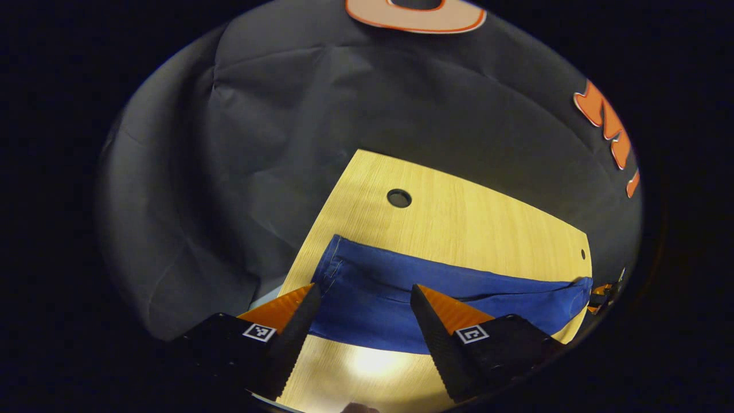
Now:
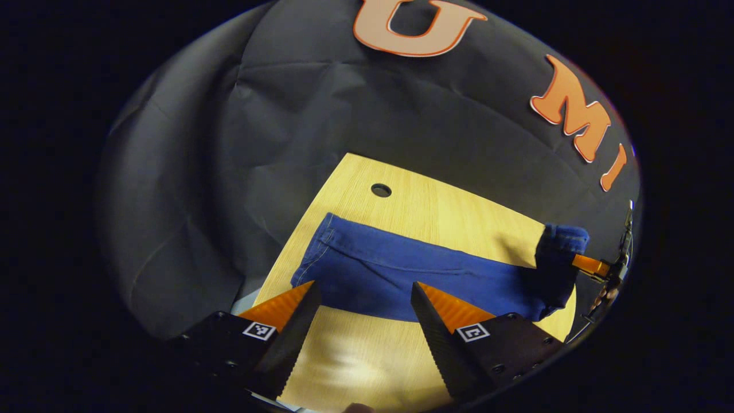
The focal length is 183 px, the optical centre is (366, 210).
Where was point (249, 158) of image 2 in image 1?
[249, 163]
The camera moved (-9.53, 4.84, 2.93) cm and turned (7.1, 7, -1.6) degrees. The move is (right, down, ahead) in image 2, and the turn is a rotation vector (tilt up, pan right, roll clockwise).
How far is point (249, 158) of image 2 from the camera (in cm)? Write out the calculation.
Match in image 1: (249, 163)
Lens distortion: too large to triangulate
Depth by eye ~ 43.0 cm
